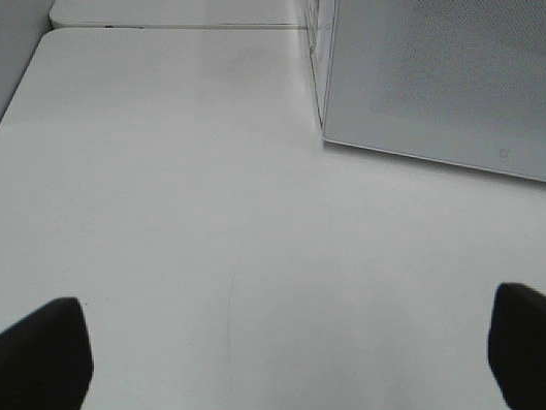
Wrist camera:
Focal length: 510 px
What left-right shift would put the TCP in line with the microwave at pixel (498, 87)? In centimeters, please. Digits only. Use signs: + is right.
+19.4
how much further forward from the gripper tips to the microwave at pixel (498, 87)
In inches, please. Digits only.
14.9
